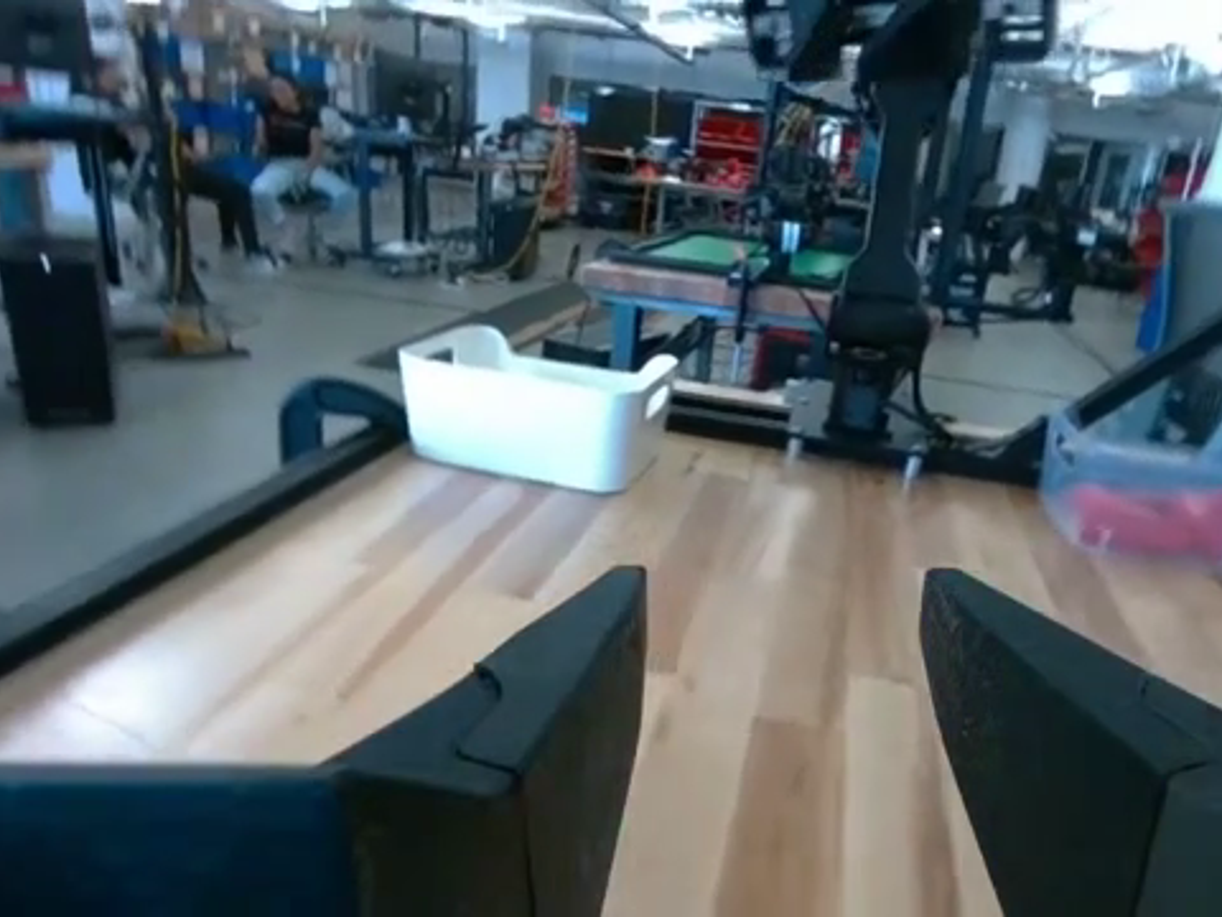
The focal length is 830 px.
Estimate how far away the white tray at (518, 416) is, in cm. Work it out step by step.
Actual size ≈ 19.9 cm
Opposite edges: (402, 388), (664, 429)
Apparent size = √((664 − 402)² + (429 − 388)²) = 265 px
Depth = focal length × actual size / apparent size = 830 × 19.9 / 265 = 62.3 cm
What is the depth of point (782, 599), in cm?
49.6
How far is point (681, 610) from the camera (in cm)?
47.0
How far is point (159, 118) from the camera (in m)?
3.94
